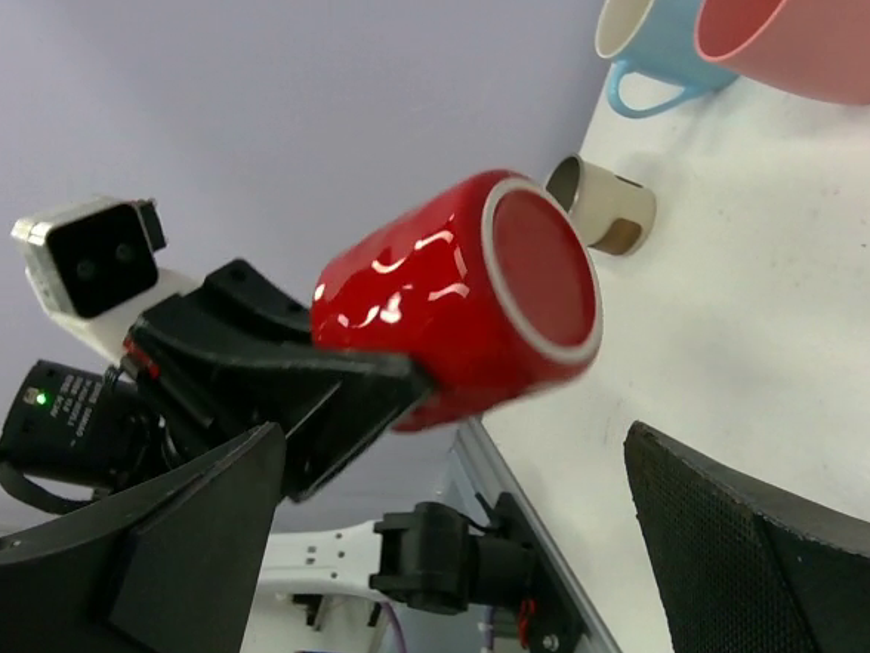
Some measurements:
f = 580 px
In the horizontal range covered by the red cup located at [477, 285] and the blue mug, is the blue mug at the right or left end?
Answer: right
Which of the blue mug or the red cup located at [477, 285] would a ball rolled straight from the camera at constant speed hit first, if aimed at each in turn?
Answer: the red cup
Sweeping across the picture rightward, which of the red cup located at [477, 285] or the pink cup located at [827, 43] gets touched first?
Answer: the red cup
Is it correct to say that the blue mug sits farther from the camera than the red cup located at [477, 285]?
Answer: yes
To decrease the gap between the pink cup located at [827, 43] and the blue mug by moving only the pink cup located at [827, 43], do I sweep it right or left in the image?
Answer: left
